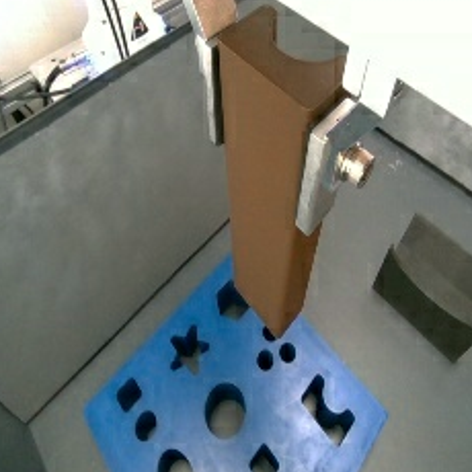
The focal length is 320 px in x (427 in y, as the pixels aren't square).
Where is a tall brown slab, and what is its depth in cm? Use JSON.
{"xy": [269, 163], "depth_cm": 14.2}
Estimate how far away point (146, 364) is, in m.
0.359
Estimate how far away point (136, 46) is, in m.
0.571
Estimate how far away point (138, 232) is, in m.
0.437
